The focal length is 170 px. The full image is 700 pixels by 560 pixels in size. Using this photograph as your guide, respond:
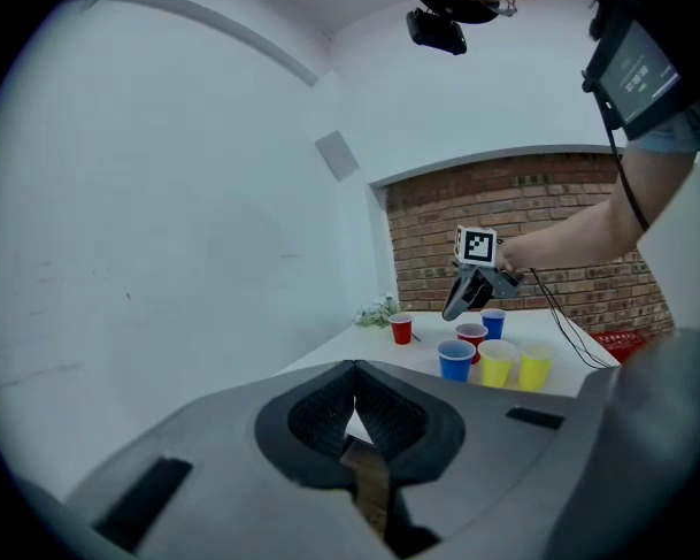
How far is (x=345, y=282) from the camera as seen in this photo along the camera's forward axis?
85.0cm

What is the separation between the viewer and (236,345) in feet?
1.35

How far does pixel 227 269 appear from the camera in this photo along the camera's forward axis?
0.41 meters

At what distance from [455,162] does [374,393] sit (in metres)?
0.94

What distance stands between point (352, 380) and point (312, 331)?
58.4cm

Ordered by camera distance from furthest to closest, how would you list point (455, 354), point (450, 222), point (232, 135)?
point (450, 222), point (232, 135), point (455, 354)

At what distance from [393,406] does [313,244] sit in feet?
2.23

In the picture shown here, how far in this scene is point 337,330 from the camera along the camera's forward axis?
763 millimetres

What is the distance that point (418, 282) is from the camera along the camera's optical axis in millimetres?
918

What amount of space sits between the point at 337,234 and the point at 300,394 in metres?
0.81

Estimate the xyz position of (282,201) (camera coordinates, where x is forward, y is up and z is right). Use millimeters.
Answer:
(579, 286, -249)

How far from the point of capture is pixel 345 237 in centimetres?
87.6

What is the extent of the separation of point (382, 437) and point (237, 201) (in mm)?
604

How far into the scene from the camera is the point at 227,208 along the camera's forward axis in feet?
1.37

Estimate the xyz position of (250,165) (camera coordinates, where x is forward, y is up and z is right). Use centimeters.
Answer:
(47.0, 38.4, -33.6)

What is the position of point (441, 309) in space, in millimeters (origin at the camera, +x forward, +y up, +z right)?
(866, -163, 497)

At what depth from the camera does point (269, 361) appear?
1.589ft

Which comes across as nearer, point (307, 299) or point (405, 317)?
point (405, 317)

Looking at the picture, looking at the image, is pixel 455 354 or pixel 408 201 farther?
pixel 408 201

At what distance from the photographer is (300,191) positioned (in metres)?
0.65

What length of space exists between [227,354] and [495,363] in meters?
0.60

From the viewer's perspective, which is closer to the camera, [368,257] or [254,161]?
[254,161]

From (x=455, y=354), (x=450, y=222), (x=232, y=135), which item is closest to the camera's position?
(x=455, y=354)
